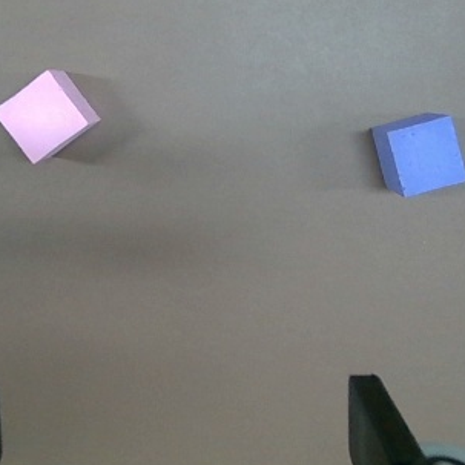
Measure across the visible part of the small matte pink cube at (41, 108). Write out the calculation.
Physical size ≈ 6.0 cm
Endpoints: (25, 87), (67, 143)
Size in the image = √((67 - 25)² + (143 - 87)²) = 70 px
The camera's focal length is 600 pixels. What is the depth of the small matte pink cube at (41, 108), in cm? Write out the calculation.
Depth = focal length × physical size / size in the image = 600 × 6.0 / 70 = 51.4 cm
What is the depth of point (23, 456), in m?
0.633
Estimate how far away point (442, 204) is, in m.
0.588
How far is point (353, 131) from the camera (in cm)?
57.9
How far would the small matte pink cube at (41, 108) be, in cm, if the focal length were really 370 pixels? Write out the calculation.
Depth = focal length × physical size / size in the image = 370 × 6.0 / 70 = 31.7 cm
